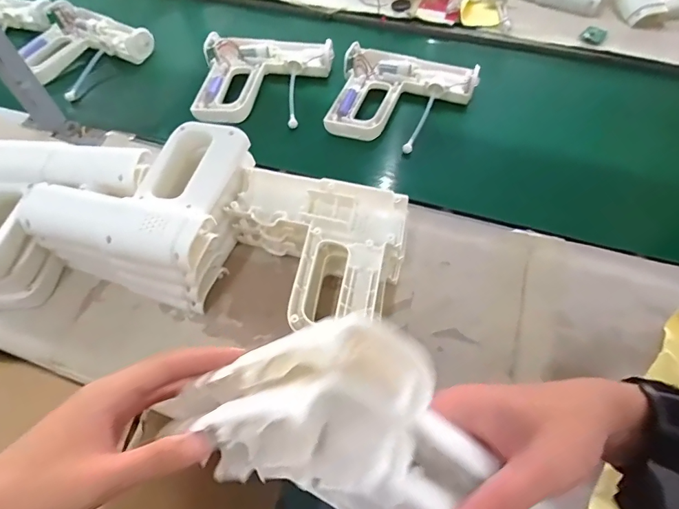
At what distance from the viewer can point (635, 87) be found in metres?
0.762

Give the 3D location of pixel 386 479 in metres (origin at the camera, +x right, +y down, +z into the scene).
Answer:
(0.022, 0.106, 0.200)

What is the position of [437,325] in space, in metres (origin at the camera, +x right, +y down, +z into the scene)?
(0.115, 0.082, 0.495)

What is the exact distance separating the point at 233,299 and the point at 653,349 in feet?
1.591

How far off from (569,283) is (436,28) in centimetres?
54.1

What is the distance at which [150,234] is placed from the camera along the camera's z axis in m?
0.436

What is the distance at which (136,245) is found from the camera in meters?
0.439

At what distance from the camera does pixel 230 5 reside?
86.6cm

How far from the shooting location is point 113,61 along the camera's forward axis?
2.548ft

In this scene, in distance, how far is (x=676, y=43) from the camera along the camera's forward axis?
29.19 inches

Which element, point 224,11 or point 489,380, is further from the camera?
point 224,11

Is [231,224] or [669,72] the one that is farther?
[669,72]

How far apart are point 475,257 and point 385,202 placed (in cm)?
14.4

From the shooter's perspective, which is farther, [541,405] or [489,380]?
[489,380]

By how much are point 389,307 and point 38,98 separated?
0.597 metres

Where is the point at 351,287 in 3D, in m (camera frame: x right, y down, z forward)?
(0.013, 0.035, 0.441)

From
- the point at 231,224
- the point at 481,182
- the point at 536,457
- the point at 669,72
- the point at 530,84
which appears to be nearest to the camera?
the point at 536,457

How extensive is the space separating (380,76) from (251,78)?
21.5 centimetres

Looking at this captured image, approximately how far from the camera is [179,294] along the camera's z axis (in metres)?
0.482

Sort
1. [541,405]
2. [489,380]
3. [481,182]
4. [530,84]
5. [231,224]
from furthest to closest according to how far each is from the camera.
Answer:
[481,182] → [530,84] → [231,224] → [489,380] → [541,405]

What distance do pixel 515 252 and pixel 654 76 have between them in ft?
1.589

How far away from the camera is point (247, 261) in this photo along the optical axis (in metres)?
0.553

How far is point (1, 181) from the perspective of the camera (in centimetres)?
48.9
